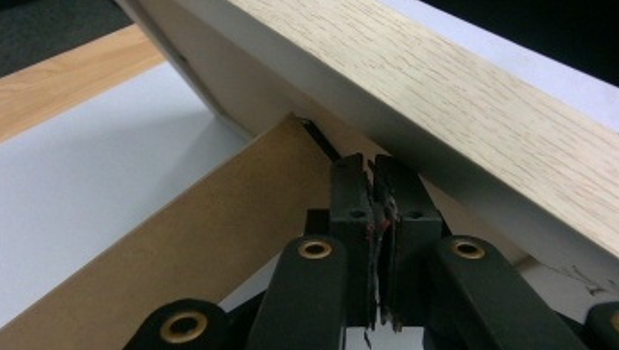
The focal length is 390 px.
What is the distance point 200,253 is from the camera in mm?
199

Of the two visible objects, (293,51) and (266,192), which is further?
(266,192)

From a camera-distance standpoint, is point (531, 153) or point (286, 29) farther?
point (286, 29)

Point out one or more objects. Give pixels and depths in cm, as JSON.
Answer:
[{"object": "brown backing stand", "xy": [174, 257], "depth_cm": 19.0}]

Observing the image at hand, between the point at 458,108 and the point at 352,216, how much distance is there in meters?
0.041

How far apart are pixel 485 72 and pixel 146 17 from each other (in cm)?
19.8

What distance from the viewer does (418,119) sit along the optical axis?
9.5 centimetres

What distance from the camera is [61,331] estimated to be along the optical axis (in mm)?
168

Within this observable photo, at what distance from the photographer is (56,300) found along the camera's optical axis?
162mm

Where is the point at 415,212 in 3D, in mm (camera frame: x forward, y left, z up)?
(78, -22, -8)

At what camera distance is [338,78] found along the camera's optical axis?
107 mm

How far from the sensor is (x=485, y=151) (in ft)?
0.292

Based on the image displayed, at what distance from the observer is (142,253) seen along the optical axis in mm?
178

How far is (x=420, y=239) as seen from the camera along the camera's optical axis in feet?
0.248

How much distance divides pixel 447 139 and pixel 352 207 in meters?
0.030

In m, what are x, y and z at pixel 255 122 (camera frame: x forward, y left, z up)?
(0.274, 0.037, 0.036)

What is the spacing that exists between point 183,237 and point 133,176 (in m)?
0.118

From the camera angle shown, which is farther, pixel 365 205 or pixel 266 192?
pixel 266 192
